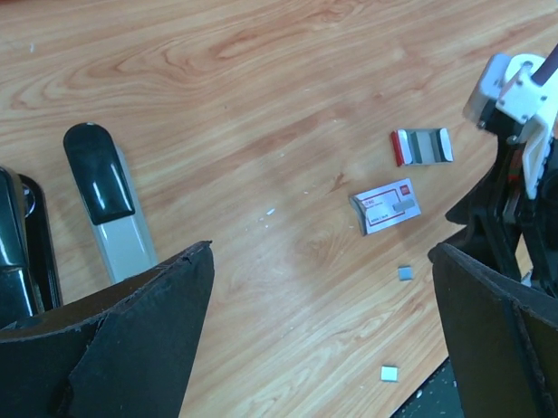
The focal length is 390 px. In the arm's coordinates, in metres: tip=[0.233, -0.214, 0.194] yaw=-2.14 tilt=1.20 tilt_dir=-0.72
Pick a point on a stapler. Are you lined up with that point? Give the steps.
Stapler: at (0, 246)
Going straight down, the gripper lands at: (234, 283)
Offset right in the image ≈ -0.140 m
Offset up in the image ≈ 0.010 m
Image right, in the arm's axes = (cos(yaw), sin(yaw)) = (cos(-2.14), sin(-2.14)) = (-0.539, -0.842)
Image up, in the arm's axes = (-sin(yaw), cos(yaw)) = (0.842, -0.539)
Move = offset right * image right + offset up * image up = -0.140 * (-0.539, -0.842) + 0.010 * (0.842, -0.539) = (0.084, 0.112) m
Target = tip + move = (0.233, -0.214) + (0.084, 0.112) = (0.317, -0.102) m
Distance to move = sqrt(0.084^2 + 0.112^2) = 0.140 m
Lined up (within 0.02 m)? 0.140 >= 0.02, so no
